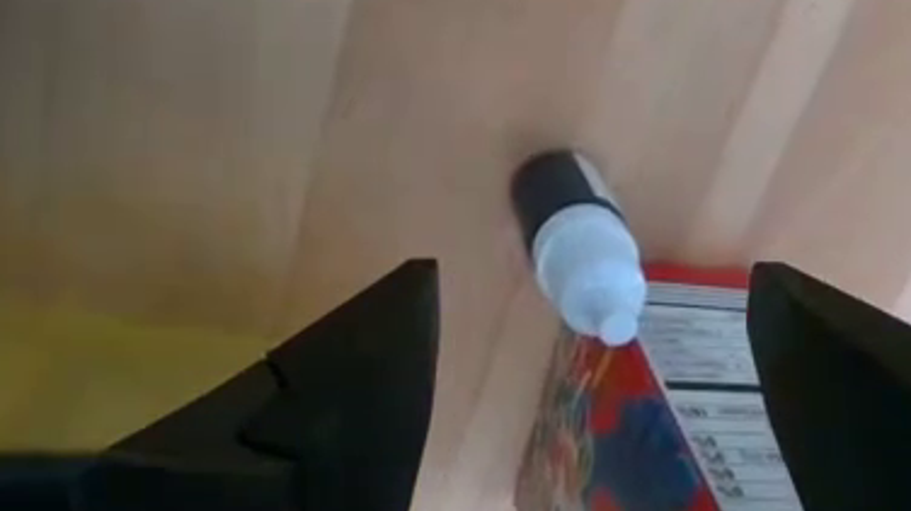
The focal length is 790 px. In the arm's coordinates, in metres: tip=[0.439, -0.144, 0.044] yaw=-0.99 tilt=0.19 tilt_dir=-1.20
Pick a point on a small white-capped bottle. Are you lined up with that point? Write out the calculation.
Small white-capped bottle: pixel (573, 231)
Where the gripper would land: (566, 219)
Error right in the picture: about 0.001 m
Error up in the picture: about -0.002 m
Picture right, in the arm's axes = (cos(yaw), sin(yaw)) = (cos(-0.99), sin(-0.99)) = (0.549, -0.836)
Picture up, in the arm's axes = (-sin(yaw), cos(yaw)) = (0.836, 0.549)
Move = error right * picture right + error up * picture up = 0.001 * (0.549, -0.836) + (-0.002) * (0.836, 0.549) = (-0.001, -0.002) m
Goal = tip + move = (0.439, -0.144) + (-0.001, -0.002) = (0.438, -0.146) m
Length of the move = sqrt((-0.001)^2 + (-0.002)^2) = 0.002 m
Lined up (within 0.02 m)? 0.002 < 0.02, so yes
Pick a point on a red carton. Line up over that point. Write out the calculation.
Red carton: pixel (643, 441)
Where the gripper would land: (566, 219)
Error right in the picture: about 0.010 m
Error up in the picture: about -0.034 m
Picture right, in the arm's axes = (cos(yaw), sin(yaw)) = (cos(-0.99), sin(-0.99)) = (0.549, -0.836)
Picture up, in the arm's axes = (-sin(yaw), cos(yaw)) = (0.836, 0.549)
Move = error right * picture right + error up * picture up = 0.010 * (0.549, -0.836) + (-0.034) * (0.836, 0.549) = (-0.023, -0.027) m
Goal = tip + move = (0.439, -0.144) + (-0.023, -0.027) = (0.416, -0.171) m
Length of the move = sqrt((-0.023)^2 + (-0.027)^2) = 0.035 m
Lined up to begin with (within 0.02 m)? 0.035 >= 0.02, so no
